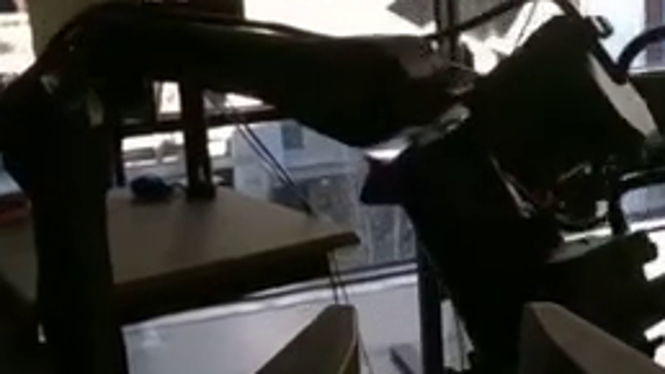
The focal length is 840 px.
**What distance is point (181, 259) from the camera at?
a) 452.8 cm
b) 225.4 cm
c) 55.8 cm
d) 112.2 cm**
d)

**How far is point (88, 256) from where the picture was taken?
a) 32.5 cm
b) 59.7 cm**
b)

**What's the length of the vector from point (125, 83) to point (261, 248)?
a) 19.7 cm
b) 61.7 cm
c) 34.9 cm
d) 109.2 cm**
b)

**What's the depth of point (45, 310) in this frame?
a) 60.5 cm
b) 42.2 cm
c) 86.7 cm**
a)

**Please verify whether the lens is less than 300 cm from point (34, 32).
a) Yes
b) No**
a)

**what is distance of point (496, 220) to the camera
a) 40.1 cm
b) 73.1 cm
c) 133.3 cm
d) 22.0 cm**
a)

